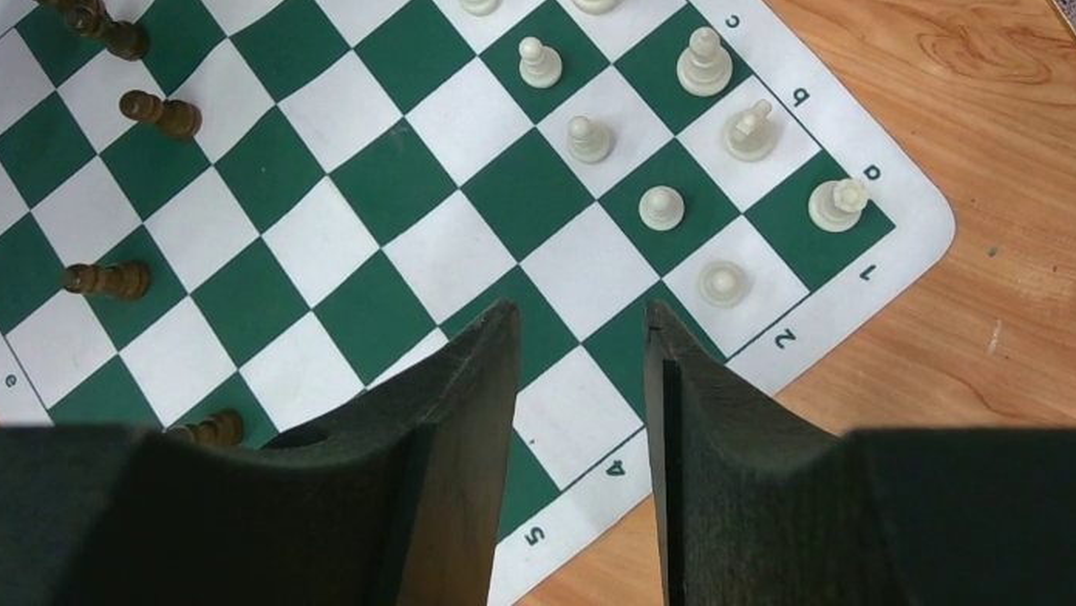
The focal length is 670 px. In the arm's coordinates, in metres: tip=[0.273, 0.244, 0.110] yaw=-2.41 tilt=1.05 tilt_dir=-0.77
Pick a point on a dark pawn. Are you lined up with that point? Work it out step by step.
Dark pawn: at (122, 34)
Going straight down, the gripper lands at: (621, 330)
Gap right in the image ~ -0.201 m
Gap up in the image ~ 0.117 m
Image right, in the arm's axes = (cos(yaw), sin(yaw)) = (cos(-2.41), sin(-2.41)) = (-0.744, -0.668)
Image up, in the arm's axes = (-sin(yaw), cos(yaw)) = (0.668, -0.744)
Move = gap right * image right + gap up * image up = -0.201 * (-0.744, -0.668) + 0.117 * (0.668, -0.744) = (0.228, 0.047) m
Target = tip + move = (0.273, 0.244) + (0.228, 0.047) = (0.501, 0.291) m
Distance to move = sqrt(0.228**2 + 0.047**2) = 0.233 m
Lined up (within 0.02 m)? 0.233 >= 0.02, so no
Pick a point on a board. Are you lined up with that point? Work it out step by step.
Board: at (377, 200)
Going straight down, the gripper lands at: (621, 330)
Gap right in the image ~ -0.094 m
Gap up in the image ~ 0.049 m
Image right, in the arm's axes = (cos(yaw), sin(yaw)) = (cos(-2.41), sin(-2.41)) = (-0.744, -0.668)
Image up, in the arm's axes = (-sin(yaw), cos(yaw)) = (0.668, -0.744)
Move = gap right * image right + gap up * image up = -0.094 * (-0.744, -0.668) + 0.049 * (0.668, -0.744) = (0.103, 0.026) m
Target = tip + move = (0.273, 0.244) + (0.103, 0.026) = (0.376, 0.270) m
Distance to move = sqrt(0.103**2 + 0.026**2) = 0.106 m
Lined up (within 0.02 m)? 0.106 >= 0.02, so no
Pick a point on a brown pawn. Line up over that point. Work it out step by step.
Brown pawn: at (172, 115)
Going straight down, the gripper lands at: (621, 330)
Gap right in the image ~ -0.174 m
Gap up in the image ~ 0.083 m
Image right, in the arm's axes = (cos(yaw), sin(yaw)) = (cos(-2.41), sin(-2.41)) = (-0.744, -0.668)
Image up, in the arm's axes = (-sin(yaw), cos(yaw)) = (0.668, -0.744)
Move = gap right * image right + gap up * image up = -0.174 * (-0.744, -0.668) + 0.083 * (0.668, -0.744) = (0.185, 0.054) m
Target = tip + move = (0.273, 0.244) + (0.185, 0.054) = (0.458, 0.298) m
Distance to move = sqrt(0.185**2 + 0.054**2) = 0.193 m
Lined up before the move (within 0.02 m)? 0.193 >= 0.02, so no
